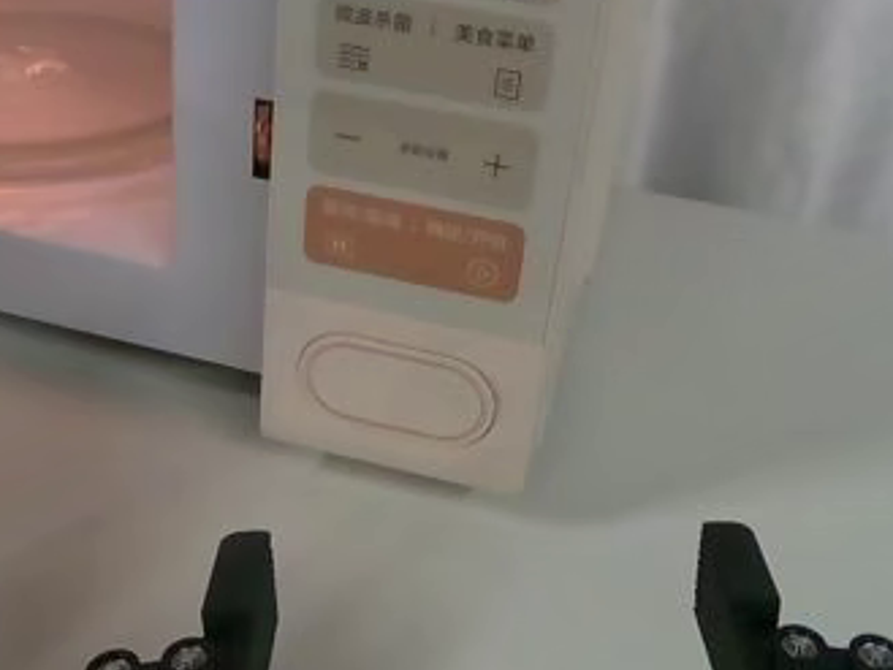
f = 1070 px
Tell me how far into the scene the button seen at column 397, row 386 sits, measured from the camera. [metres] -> 0.303 m
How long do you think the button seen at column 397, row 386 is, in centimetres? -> 5.8 cm
